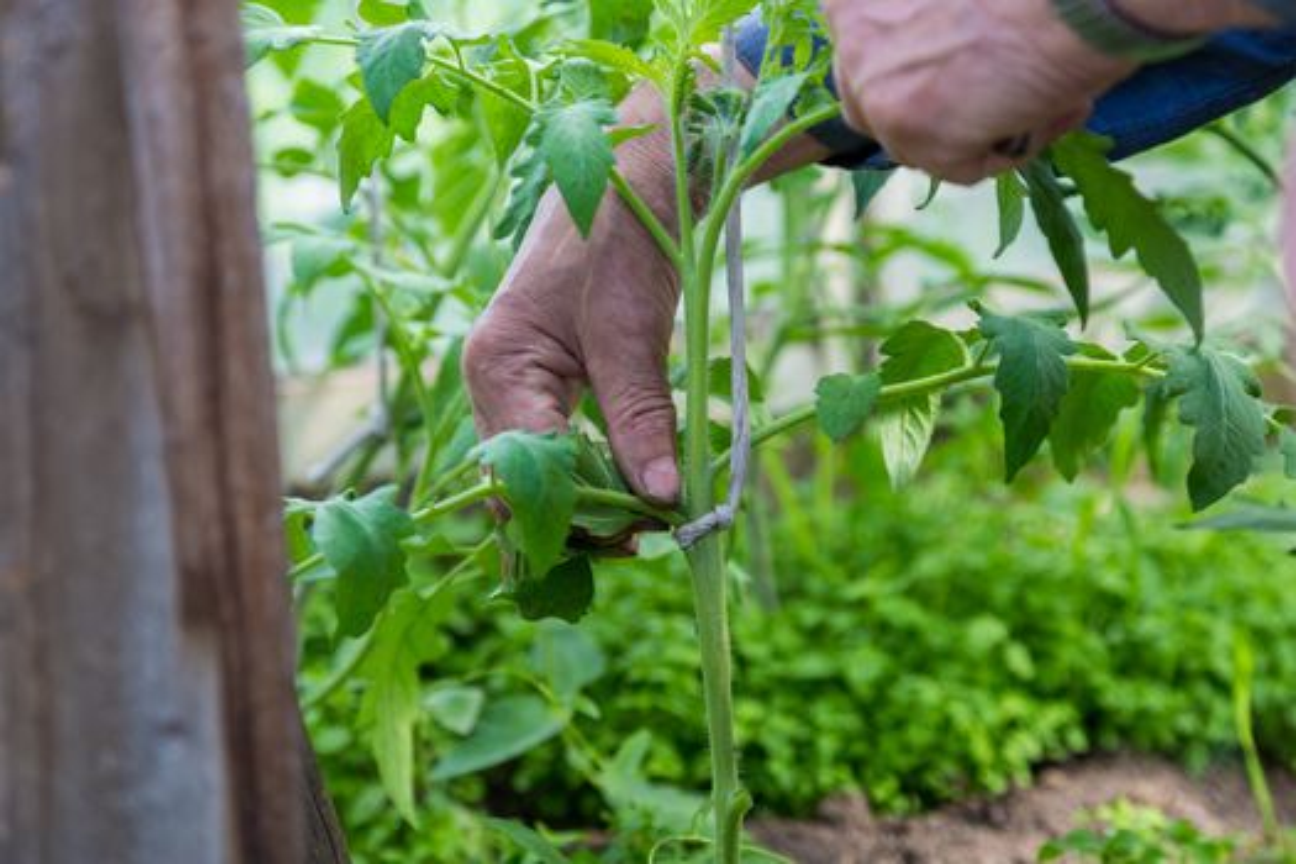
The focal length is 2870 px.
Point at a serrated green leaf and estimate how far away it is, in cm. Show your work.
Location: (398, 689)
Endpoints: (406, 820), (408, 591)
Size in the image = sqrt((408 - 406)^2 + (820 - 591)^2) = 229 px
True size ≈ 12.0 cm
Depth = focal length * true size / size in the image = 2870 * 12.0 / 229 = 150.4 cm
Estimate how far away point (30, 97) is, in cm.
94.4
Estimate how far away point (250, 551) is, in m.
0.96
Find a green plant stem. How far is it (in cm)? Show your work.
Location: (924, 388)
Endpoints: (712, 462), (1156, 369)
Size in the image = sqrt((1156 - 712)^2 + (462 - 369)^2) = 454 px
True size ≈ 20.1 cm
Depth = focal length * true size / size in the image = 2870 * 20.1 / 454 = 127.1 cm
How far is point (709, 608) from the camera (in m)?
1.23
